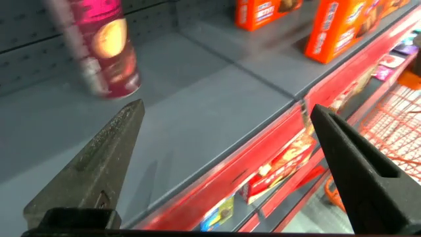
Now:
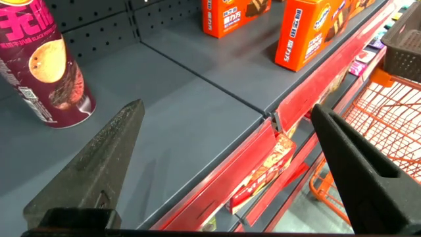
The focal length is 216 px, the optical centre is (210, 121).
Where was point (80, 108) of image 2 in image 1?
[131, 82]
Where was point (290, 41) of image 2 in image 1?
[322, 34]
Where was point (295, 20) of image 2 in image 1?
[329, 13]
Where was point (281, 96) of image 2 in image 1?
[310, 84]
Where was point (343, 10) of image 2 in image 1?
[377, 7]
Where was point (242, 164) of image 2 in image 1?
[272, 140]
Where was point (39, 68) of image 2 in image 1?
[105, 42]
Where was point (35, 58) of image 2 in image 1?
[104, 33]
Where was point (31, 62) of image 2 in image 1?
[101, 36]
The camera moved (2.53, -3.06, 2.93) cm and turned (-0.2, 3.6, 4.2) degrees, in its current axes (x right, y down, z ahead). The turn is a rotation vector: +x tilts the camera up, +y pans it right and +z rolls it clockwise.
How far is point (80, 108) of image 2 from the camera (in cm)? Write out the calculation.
Same point in image 1: (131, 82)
Lens distortion: small
Corrected for the turn = (131, 82) rotated by (0.2, -3.6, -4.2) degrees = (112, 87)
Disparity in x = 112 − 80 = 32 px
Pixels from centre = 112 − 210 = -98 px
Depth = (focal length × move right − pixels from centre × move ahead) ÷ disparity = (216 × 2.53 − (-98) × 2.93) ÷ 32 = (546.48 − (-287.14)) ÷ 32 = 833.62 ÷ 32 = 26.1 cm
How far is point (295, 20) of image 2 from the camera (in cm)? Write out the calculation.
Same point in image 1: (329, 13)
Lens distortion: small
Corrected for the turn = (329, 13) rotated by (0.2, -3.6, -4.2) degrees = (304, 8)
Disparity in y = 8 − 20 = -12 px
Pixels from centre = 8 − 121 = -113 px
Depth = (focal length × move down − pixels from centre × move ahead) ÷ disparity = (216 × (-3.06) − (-113) × 2.93) ÷ (-12) = (-660.96 − (-331.09)) ÷ (-12) = -329.87 ÷ (-12) = 27.5 cm
